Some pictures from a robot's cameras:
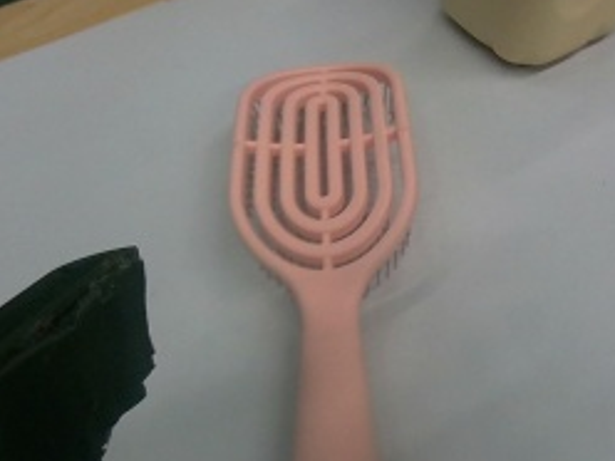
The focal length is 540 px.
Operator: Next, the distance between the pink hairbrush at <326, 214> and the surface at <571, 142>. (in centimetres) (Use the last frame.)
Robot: 12.7 centimeters
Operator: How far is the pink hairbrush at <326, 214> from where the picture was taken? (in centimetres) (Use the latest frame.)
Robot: 20.8 centimeters
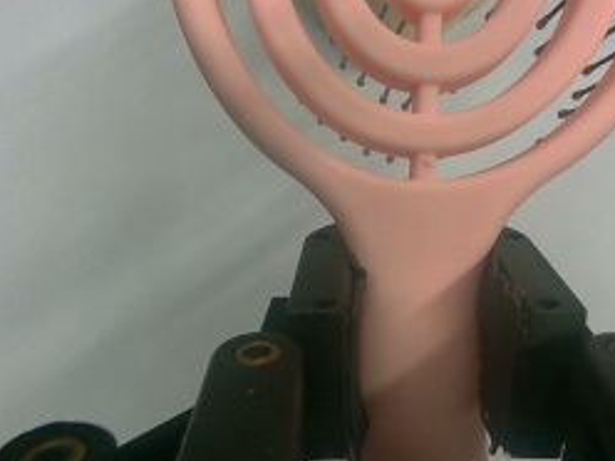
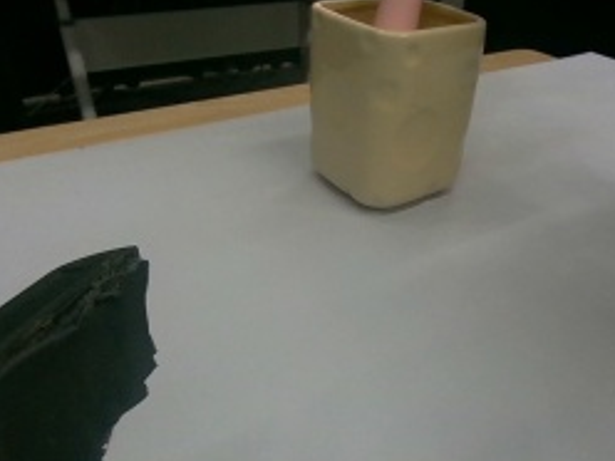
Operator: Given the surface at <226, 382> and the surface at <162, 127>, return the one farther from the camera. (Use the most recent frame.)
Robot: The surface at <162, 127>
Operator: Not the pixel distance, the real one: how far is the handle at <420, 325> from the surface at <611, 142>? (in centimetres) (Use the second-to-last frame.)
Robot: 17.2 centimeters
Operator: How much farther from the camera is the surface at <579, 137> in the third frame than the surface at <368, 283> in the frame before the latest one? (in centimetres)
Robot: 35.2 centimeters
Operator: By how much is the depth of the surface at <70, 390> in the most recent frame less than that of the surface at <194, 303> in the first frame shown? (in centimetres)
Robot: 15.9 centimeters
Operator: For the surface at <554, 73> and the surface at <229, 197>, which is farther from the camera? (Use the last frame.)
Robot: The surface at <554, 73>
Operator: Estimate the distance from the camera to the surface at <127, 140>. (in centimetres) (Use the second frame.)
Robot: 23.0 centimeters
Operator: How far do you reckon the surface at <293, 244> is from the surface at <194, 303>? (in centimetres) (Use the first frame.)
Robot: 5.5 centimeters
